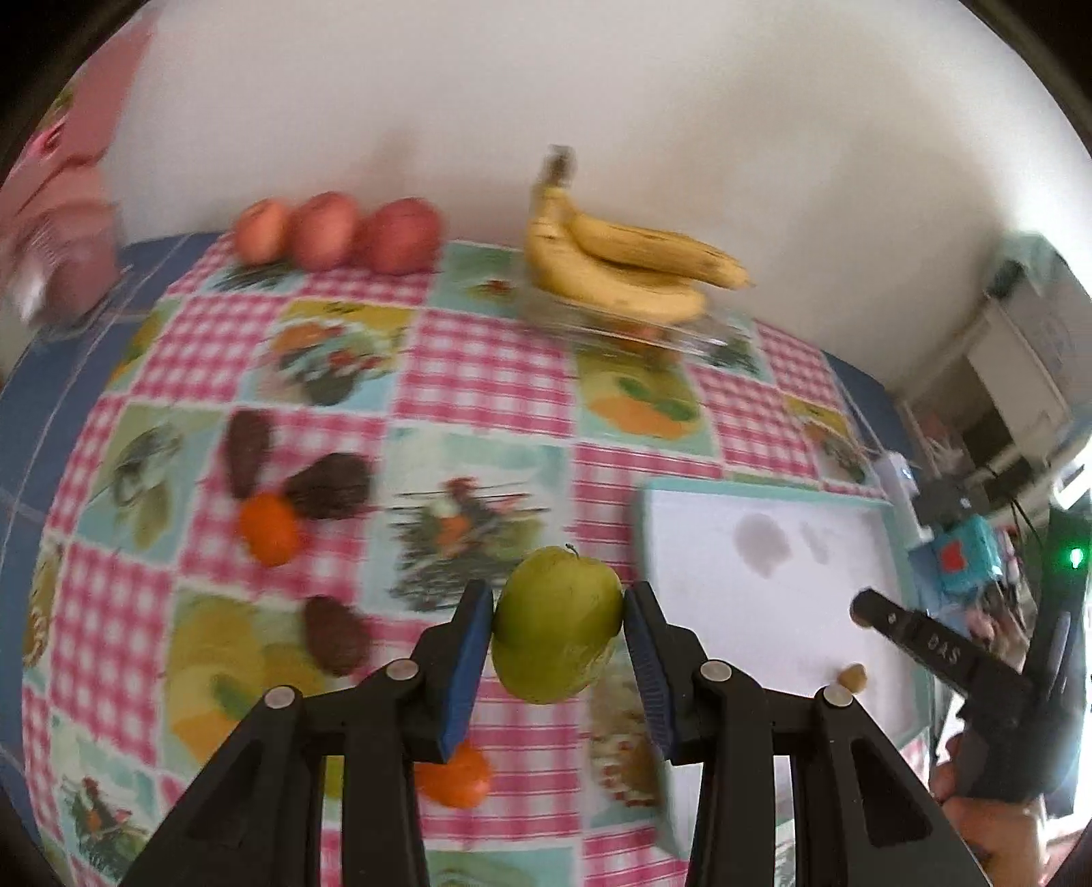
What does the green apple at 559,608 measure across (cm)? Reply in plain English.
The green apple at 559,608 has a width of 3.5 centimetres.
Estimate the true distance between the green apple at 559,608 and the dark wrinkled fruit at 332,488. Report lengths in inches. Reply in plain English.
The actual distance between the green apple at 559,608 and the dark wrinkled fruit at 332,488 is close to 6.0 inches.
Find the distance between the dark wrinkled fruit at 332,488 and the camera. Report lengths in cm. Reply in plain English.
From where the picture was taken, the dark wrinkled fruit at 332,488 is about 19.9 centimetres away.
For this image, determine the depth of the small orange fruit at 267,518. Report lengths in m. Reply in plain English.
The small orange fruit at 267,518 has a depth from the camera of 0.174 metres.
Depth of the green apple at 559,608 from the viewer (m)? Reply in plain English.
The camera is separated from the green apple at 559,608 by 0.110 metres.
